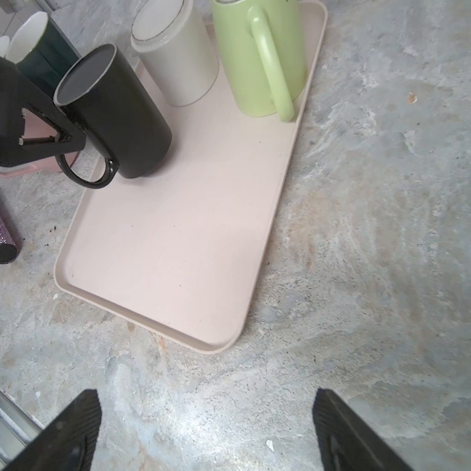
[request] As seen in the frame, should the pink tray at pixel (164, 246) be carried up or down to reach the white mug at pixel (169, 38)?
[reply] Up.
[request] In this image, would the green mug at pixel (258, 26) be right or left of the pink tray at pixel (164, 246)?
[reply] Right.
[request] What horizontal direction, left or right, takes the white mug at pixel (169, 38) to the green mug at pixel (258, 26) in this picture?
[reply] Right.
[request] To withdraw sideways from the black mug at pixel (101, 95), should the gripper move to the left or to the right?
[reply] Right.
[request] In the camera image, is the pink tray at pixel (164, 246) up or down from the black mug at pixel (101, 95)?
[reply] Down.
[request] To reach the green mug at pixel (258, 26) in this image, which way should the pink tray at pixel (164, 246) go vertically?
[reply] Up.
